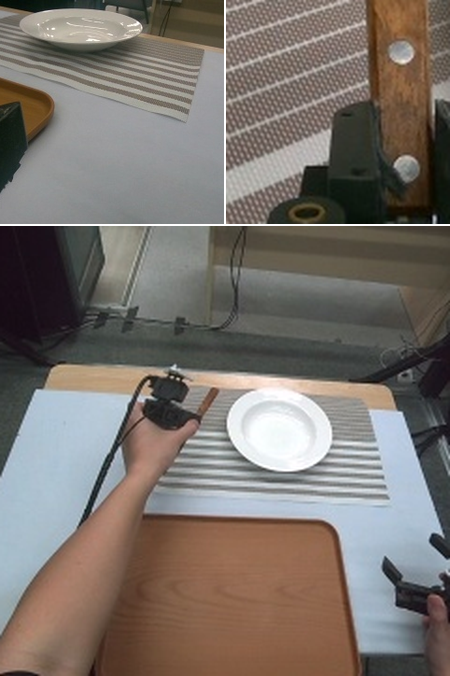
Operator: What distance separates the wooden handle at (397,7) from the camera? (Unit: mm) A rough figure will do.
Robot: Looks like 102mm.
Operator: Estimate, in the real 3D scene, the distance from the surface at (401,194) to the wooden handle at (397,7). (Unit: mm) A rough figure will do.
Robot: Around 40mm.
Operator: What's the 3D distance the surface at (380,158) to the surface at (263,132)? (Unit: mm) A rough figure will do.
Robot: 98mm
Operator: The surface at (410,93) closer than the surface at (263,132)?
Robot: Yes.
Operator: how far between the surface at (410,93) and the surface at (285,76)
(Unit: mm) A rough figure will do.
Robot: I get 97mm.
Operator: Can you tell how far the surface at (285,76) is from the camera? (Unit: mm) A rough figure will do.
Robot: Roughly 189mm.
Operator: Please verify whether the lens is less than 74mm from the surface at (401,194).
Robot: No.
